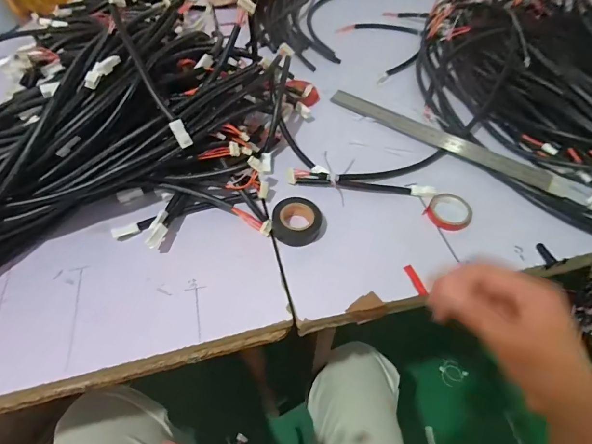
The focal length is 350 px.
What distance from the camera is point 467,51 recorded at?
1.819 feet

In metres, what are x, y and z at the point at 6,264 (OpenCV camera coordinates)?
(-0.301, 0.044, 0.368)

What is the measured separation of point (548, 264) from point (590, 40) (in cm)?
44.6

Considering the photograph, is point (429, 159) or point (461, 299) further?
point (429, 159)

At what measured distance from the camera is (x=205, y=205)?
409mm

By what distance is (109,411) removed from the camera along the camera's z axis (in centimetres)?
55.5

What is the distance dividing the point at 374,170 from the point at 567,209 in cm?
22.5

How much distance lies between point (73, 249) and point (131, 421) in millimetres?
308

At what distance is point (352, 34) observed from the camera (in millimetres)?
627

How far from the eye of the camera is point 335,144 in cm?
47.8

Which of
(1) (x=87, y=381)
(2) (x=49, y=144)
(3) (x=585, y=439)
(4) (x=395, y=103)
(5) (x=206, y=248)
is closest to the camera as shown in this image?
(3) (x=585, y=439)

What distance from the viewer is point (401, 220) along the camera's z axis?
410mm

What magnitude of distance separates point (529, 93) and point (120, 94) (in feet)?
1.684

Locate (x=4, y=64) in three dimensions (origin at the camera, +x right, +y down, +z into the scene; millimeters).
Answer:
(-443, -239, 538)

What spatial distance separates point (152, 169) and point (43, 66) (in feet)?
0.701

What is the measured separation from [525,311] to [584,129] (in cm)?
34.5

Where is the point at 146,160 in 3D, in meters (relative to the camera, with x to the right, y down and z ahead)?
(-0.157, -0.065, 0.372)

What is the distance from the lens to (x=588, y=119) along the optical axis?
17.68 inches

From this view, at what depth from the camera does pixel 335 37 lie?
62.5 centimetres

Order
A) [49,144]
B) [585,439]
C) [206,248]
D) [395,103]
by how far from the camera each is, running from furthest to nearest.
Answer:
[395,103] → [206,248] → [49,144] → [585,439]

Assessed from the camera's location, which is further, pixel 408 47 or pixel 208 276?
pixel 408 47

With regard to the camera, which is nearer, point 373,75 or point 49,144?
point 49,144

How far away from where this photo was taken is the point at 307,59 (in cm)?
58.9
